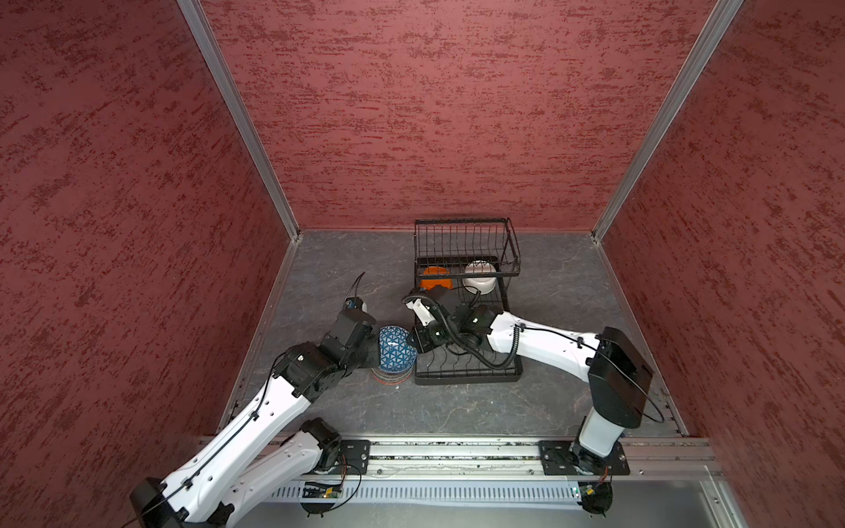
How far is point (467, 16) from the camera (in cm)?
73.3
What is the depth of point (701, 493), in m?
0.721
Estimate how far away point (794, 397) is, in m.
0.592
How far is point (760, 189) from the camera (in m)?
0.658
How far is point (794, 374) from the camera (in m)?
0.592
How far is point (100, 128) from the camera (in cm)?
54.1
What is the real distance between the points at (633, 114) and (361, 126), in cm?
79.6
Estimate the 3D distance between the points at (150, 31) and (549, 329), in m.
0.963
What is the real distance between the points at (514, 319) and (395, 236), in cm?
73.9
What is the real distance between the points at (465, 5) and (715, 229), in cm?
78.8
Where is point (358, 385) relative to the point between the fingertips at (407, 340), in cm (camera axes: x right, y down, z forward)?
-13.6, 13.4, 5.4
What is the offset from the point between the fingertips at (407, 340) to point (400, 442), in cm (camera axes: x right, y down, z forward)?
-1.5, 24.4, -2.6
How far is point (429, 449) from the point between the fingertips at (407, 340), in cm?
26.2
